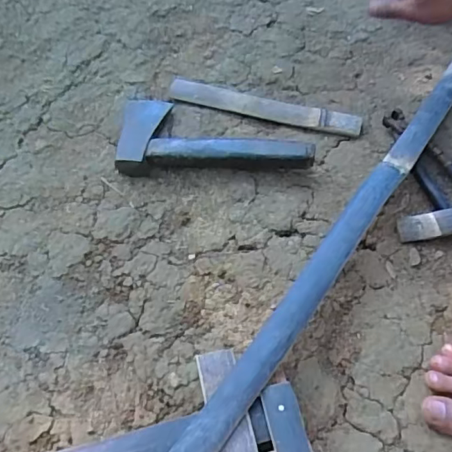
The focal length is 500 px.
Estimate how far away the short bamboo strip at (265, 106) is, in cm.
70.3
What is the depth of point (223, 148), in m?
0.648
